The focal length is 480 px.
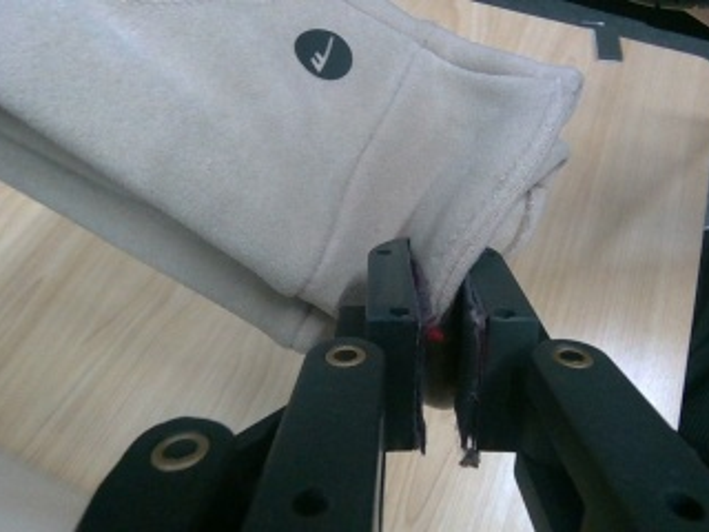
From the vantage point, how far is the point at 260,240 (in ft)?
0.410

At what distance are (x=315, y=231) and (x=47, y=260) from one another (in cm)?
29.6

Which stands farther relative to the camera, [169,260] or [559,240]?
[559,240]

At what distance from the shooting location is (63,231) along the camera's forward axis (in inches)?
14.04

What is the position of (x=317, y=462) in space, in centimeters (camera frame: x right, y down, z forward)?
(-0.4, 2.2, 5.3)

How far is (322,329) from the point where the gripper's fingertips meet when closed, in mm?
42

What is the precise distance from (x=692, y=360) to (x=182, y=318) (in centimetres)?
35.4

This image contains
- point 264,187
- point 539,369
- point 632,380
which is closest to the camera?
point 539,369

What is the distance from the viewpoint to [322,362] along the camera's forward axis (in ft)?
0.235

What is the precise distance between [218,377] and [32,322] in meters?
0.133

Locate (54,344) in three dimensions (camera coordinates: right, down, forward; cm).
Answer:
(-18.9, 5.0, 31.6)

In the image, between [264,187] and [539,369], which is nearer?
[539,369]

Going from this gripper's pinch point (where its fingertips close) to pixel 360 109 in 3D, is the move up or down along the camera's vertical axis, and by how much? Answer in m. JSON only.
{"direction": "up", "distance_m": 0.052}

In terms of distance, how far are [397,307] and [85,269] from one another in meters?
0.322

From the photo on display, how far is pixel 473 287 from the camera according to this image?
0.089m

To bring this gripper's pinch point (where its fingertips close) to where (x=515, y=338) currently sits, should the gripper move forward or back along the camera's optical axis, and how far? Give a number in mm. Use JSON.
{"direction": "back", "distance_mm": 36}

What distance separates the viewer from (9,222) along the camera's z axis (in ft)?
1.195

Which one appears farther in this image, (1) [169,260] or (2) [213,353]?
(2) [213,353]

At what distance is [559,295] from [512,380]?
0.251 m

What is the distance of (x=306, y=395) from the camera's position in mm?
64

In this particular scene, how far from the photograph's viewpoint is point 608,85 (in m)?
0.384

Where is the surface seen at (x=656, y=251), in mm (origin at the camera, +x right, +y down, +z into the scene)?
(207, -10, 315)

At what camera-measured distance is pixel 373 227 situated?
13.0 cm

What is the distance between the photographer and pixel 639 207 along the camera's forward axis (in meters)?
0.332

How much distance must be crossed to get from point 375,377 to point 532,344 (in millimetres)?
28

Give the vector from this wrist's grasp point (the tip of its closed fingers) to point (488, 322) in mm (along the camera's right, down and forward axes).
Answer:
(5, 2, -35)

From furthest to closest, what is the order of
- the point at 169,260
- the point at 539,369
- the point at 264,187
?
the point at 169,260 > the point at 264,187 > the point at 539,369
